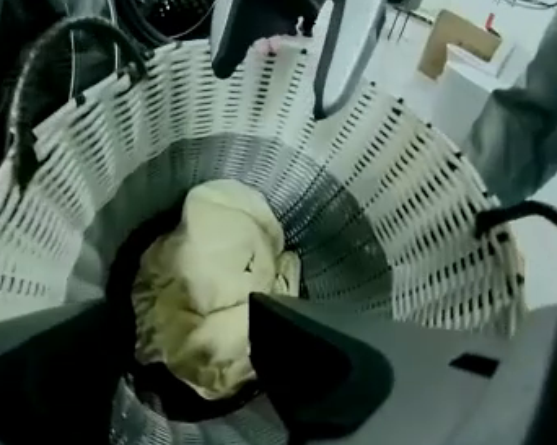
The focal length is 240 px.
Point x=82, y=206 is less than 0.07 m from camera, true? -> nope
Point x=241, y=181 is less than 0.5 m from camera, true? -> yep
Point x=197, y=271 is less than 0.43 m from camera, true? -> yep
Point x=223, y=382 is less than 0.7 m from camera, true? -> yep
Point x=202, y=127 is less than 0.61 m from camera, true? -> yep
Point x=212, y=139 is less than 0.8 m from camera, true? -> yep
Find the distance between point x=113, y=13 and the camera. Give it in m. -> about 0.114 m
